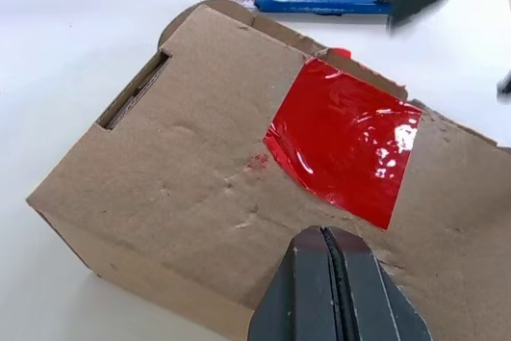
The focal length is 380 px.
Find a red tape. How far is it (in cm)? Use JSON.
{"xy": [345, 141], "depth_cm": 12.2}
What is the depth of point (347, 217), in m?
0.112
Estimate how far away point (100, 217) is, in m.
0.097
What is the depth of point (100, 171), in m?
0.100
